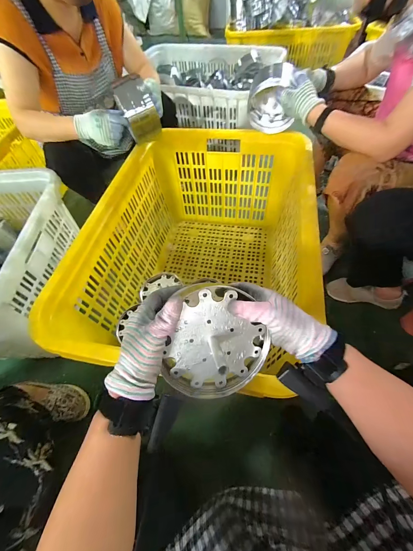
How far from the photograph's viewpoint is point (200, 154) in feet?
2.913

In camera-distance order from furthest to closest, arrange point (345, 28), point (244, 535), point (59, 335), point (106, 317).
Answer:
point (345, 28), point (106, 317), point (59, 335), point (244, 535)

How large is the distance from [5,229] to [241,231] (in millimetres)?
960

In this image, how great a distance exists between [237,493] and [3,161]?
1.288m

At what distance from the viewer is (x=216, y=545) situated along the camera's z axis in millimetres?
326

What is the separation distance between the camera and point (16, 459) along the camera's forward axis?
41.6 cm

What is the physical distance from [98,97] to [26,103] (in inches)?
9.75

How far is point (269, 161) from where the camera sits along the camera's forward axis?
2.825ft

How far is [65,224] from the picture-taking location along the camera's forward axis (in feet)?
2.673

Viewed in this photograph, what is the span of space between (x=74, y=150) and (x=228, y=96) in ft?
2.286

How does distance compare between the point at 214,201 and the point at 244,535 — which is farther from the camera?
the point at 214,201

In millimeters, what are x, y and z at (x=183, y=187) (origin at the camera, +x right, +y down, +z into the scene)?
(-105, -396, 1029)

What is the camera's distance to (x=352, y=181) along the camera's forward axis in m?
0.591

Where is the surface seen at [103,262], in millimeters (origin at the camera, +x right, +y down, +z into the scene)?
(-296, -37, 661)

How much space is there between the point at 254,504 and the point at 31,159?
1.446 metres

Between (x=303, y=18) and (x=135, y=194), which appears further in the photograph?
(x=303, y=18)

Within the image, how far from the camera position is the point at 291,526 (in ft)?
1.143

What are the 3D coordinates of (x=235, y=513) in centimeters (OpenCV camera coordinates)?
(4.4, 36.8, 35.4)

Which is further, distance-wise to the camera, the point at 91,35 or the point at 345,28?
the point at 345,28

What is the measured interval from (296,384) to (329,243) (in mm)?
753

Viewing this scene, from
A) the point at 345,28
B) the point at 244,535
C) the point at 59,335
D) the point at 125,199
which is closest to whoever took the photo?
the point at 244,535

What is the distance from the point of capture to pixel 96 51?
0.793 metres

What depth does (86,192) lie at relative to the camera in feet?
3.045
